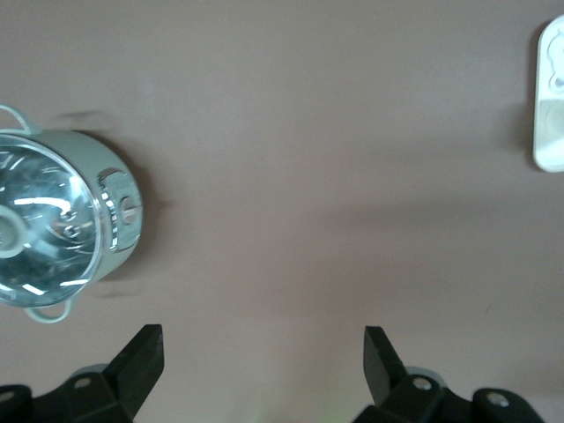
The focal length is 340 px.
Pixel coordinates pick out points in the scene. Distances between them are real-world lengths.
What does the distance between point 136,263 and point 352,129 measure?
0.435 m

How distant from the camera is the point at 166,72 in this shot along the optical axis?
52.6 cm

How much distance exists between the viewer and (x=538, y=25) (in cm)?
49.3

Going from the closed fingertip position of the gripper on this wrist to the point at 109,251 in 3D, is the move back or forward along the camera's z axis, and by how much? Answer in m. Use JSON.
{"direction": "forward", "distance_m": 0.312}

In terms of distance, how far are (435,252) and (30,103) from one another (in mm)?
709

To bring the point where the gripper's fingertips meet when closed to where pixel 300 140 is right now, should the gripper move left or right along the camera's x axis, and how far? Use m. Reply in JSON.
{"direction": "right", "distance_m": 0.035}

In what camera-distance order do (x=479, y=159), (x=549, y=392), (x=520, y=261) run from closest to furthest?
(x=479, y=159) < (x=520, y=261) < (x=549, y=392)

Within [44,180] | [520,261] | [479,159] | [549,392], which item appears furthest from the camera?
[549,392]

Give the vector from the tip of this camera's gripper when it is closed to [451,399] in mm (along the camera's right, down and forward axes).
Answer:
(62, -5, -59)

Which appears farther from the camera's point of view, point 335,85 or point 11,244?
point 335,85

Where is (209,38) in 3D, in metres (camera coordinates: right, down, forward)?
(-0.114, -0.267, 0.513)

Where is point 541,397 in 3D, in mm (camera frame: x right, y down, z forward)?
(480, 341, 635)

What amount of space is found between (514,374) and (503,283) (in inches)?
7.30

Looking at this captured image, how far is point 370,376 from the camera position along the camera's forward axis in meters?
0.136

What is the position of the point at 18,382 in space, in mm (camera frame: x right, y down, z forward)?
(-527, 331, 672)

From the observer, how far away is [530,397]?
2.084 feet

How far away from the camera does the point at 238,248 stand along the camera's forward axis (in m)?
0.589

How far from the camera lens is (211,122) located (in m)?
0.541

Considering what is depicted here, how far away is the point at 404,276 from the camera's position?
59.0 cm

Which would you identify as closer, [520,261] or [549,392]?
[520,261]

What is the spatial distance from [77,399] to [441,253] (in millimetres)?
580

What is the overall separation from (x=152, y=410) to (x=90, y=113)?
57.1cm

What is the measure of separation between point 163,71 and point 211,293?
0.376m

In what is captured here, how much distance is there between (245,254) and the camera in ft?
1.938

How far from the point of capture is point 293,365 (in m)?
0.639

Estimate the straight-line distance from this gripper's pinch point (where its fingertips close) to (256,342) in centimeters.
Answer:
49.9
